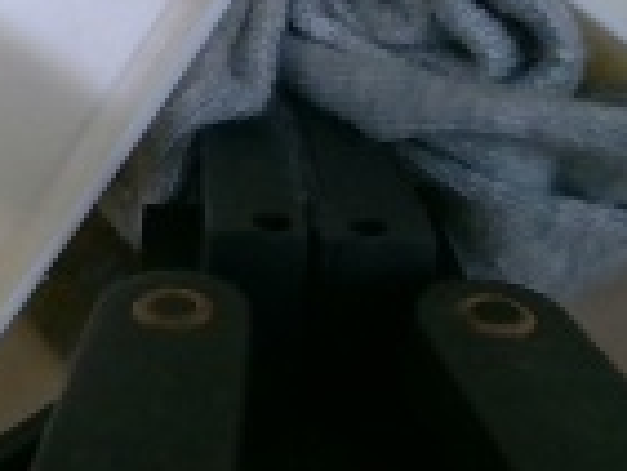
Which object lies further away from the lens, the crumpled grey cloth at (500, 113) or the spot at pixel (82, 108)?
spot at pixel (82, 108)
When you look at this picture and think about how far things are from the camera, which would you say is nearer, the spot at pixel (313, 68) or the spot at pixel (202, 388)?
spot at pixel (202, 388)
What's the depth of the spot at pixel (20, 131) in this frame in cm? Just the number.
12.5
The spot at pixel (526, 348) closer than the spot at pixel (86, 259)? Answer yes or no.
yes
Estimate depth: the spot at pixel (260, 15). Answer in cm. Just the number.
8.9
